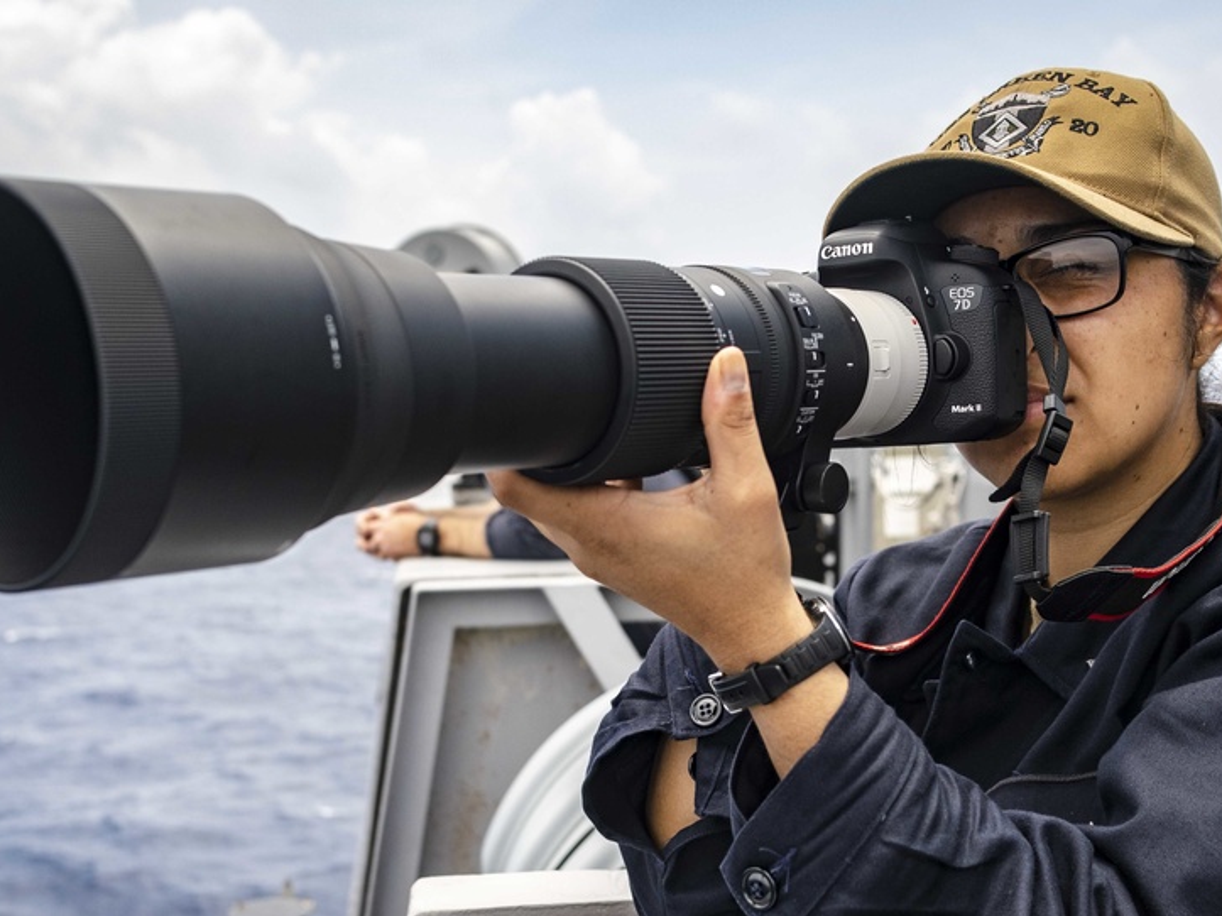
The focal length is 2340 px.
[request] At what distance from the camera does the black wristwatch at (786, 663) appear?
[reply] About 41.0 in.
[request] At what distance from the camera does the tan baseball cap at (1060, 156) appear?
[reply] About 48.6 in.
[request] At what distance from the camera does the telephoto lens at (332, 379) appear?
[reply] About 36.1 in.
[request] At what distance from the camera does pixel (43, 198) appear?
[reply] About 33.8 in.
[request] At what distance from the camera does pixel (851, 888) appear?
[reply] About 40.2 in.
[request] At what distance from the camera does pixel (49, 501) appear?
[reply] About 36.0 in.
